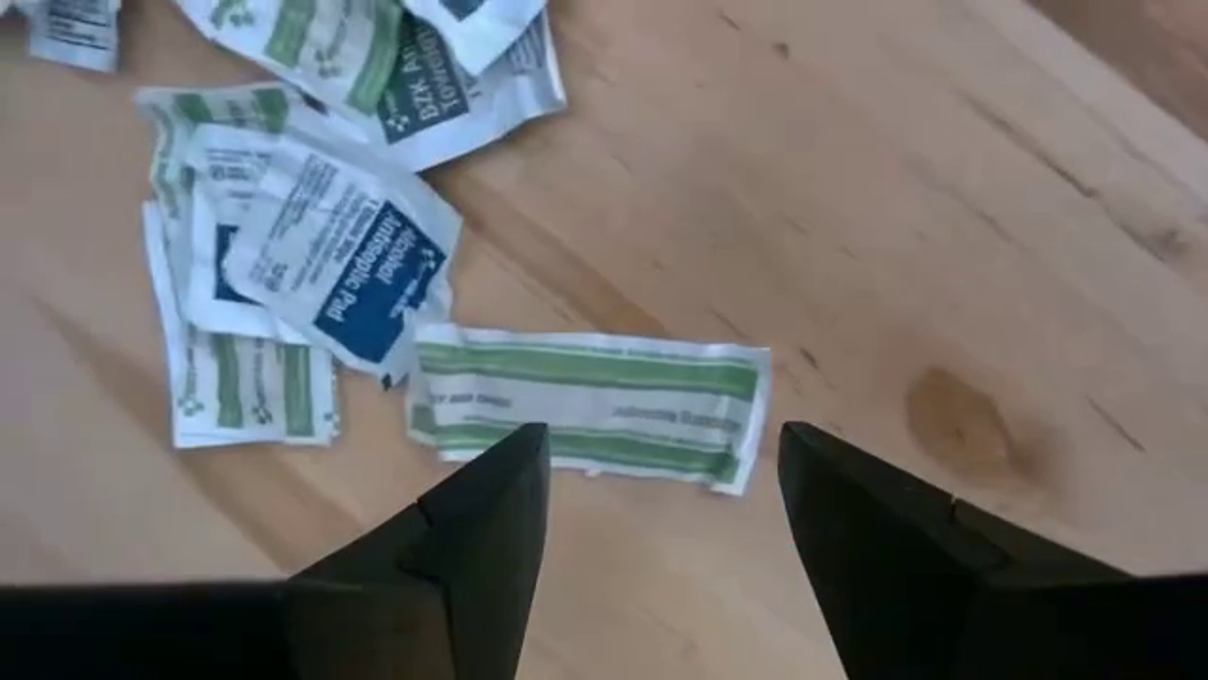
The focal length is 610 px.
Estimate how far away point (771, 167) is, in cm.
12.6
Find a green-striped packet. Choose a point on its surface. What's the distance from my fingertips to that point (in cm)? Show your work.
Where the fingertips would meet: pixel (672, 446), depth ≈ 10.9 cm
Green-striped packet: pixel (589, 405), depth ≈ 14.4 cm
Ahead = object depth - fingertip depth = 14.4 - 10.9 = 3.5 cm
Right of the fingertips ≈ -1.6 cm
Down from the fingertips ≈ -0.4 cm
Distance = √(ahead² + right² + down²) = √(3.5² + (-1.6)² + (-0.4)²) = 3.9 cm
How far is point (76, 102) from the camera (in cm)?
15.2
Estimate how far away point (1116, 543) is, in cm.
13.0
